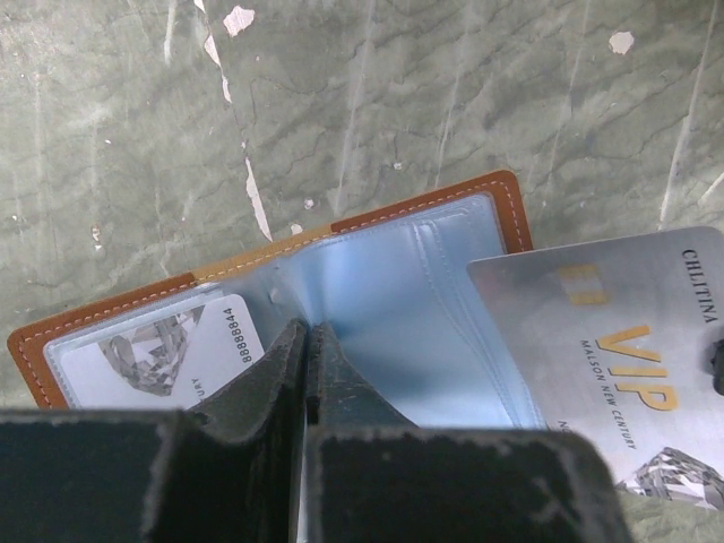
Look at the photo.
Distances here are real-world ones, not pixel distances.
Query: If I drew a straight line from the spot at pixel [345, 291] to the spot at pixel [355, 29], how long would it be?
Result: Roughly 7.4 cm.
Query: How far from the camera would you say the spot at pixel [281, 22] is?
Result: Roughly 13.4 cm.
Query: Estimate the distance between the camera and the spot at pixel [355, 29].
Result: Roughly 13.8 cm.
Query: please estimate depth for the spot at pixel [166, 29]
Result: Roughly 13.0 cm.
